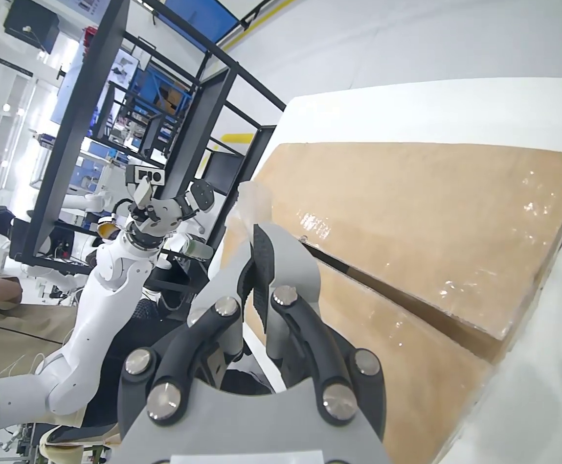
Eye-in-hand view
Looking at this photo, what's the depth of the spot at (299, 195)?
288 millimetres.
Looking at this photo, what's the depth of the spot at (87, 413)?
577 millimetres.
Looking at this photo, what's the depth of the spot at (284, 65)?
2045 millimetres.
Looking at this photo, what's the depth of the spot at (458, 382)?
137 millimetres.
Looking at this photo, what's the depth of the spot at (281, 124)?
682 millimetres.
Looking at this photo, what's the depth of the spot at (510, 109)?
289 millimetres.
